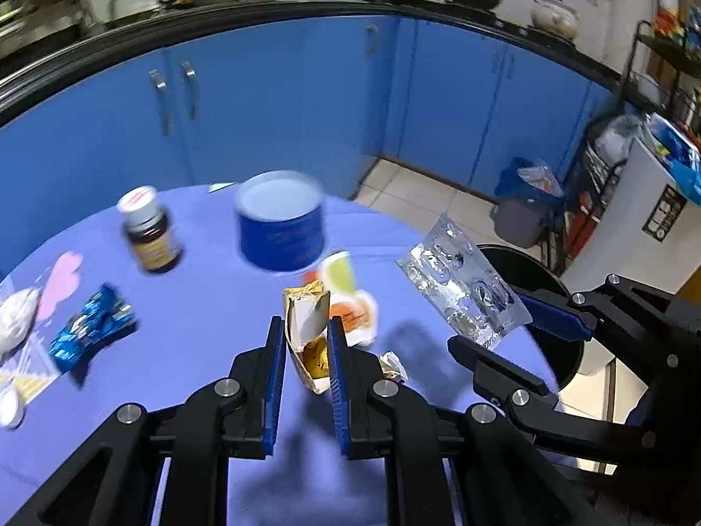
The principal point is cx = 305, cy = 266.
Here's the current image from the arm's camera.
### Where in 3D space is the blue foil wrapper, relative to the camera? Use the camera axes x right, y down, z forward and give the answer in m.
(-0.158, 0.057, 0.195)

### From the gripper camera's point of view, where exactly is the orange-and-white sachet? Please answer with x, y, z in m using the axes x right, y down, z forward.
(0.031, 0.032, 0.198)

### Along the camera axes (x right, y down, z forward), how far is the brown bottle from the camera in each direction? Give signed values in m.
(-0.123, -0.017, 0.232)

